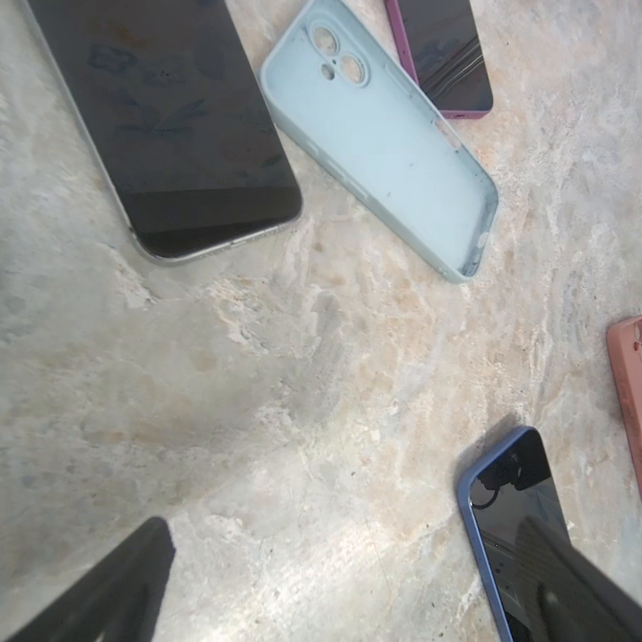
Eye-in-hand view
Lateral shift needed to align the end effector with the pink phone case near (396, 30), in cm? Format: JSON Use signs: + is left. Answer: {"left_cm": -3.5}
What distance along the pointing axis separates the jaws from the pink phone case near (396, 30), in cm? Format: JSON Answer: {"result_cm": 20.2}
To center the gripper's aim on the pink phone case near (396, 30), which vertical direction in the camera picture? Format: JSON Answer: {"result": "up"}
